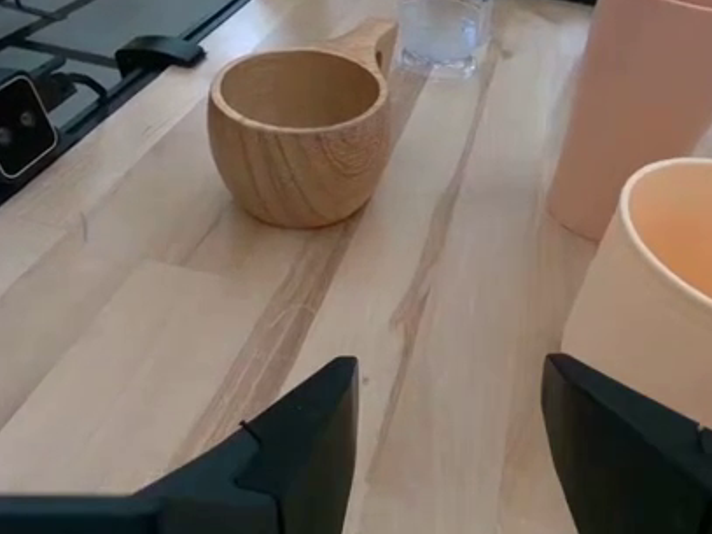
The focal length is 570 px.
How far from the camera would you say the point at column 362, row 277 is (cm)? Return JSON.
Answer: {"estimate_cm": 28.1}
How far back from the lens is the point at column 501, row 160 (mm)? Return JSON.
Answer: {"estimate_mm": 359}
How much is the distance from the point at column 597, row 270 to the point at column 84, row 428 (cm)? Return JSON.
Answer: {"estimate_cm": 20.2}
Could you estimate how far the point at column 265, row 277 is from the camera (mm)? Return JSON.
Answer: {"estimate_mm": 279}
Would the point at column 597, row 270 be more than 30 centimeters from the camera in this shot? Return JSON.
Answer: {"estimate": false}
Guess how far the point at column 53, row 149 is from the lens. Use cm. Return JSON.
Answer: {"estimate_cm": 33.4}
